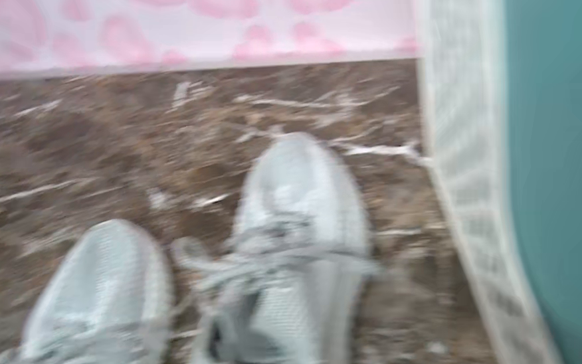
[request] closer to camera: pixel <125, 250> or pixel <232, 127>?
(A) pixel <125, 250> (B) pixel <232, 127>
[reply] A
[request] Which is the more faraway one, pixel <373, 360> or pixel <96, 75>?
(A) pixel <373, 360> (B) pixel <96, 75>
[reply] B
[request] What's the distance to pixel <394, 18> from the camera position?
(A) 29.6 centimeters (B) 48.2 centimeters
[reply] B
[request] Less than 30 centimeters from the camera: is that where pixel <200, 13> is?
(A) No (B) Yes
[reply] A
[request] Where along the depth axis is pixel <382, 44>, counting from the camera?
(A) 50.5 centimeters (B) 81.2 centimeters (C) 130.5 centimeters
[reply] A
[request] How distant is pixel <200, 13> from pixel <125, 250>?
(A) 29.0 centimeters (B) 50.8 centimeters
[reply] A
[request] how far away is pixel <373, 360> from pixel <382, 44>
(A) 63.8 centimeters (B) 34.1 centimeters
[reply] B
